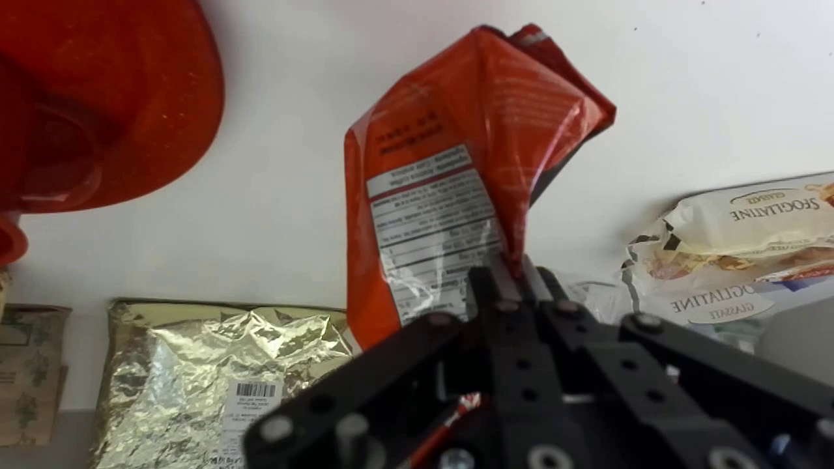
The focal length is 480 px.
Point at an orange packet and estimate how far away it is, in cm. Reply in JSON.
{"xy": [429, 129], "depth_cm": 17.2}
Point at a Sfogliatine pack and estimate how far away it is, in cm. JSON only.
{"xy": [750, 247], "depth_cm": 38.7}
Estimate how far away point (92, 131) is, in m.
0.26
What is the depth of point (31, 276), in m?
0.41
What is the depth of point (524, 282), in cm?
14.8
